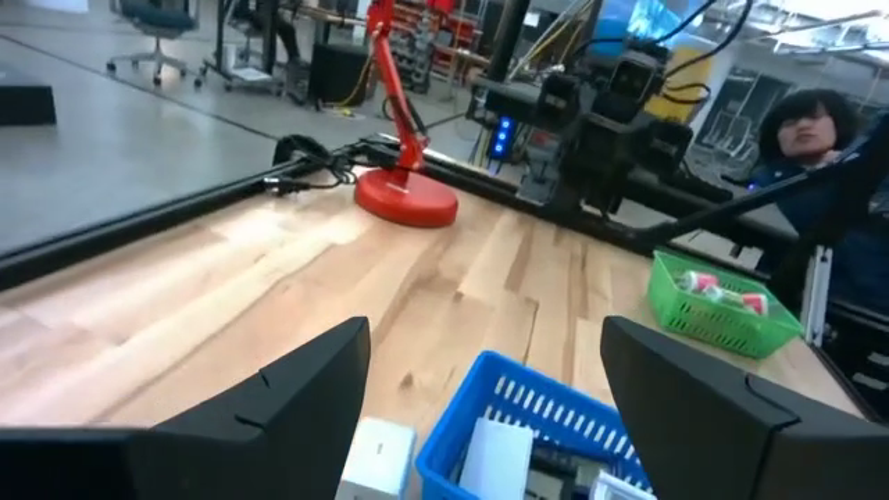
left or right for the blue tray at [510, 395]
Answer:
right
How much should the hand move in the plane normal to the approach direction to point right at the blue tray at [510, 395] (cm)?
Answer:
3.1 centimeters right, 13.7 centimeters down
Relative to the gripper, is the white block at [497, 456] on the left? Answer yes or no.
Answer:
no
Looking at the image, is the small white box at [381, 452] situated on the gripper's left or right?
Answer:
left
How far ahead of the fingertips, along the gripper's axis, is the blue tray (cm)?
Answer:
15.5 centimeters
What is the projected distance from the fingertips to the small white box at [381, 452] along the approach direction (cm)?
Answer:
10.6 centimeters
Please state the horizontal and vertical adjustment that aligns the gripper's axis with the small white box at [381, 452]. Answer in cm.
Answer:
4.9 centimeters left, 13.9 centimeters down
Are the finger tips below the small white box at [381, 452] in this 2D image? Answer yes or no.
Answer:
no
